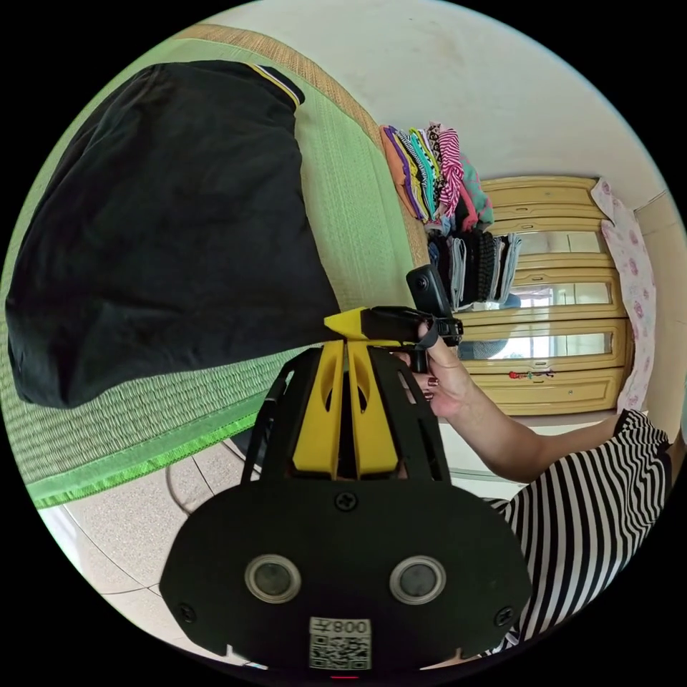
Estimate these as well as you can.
Depth reading at the surface at (330, 182) in centimeters? Round it.
27 cm

What is the depth value of the surface at (484, 270) in centimeters? Round it.
78 cm

How far is the surface at (248, 191) from the surface at (206, 199) in centimeters? Round it.
4 cm

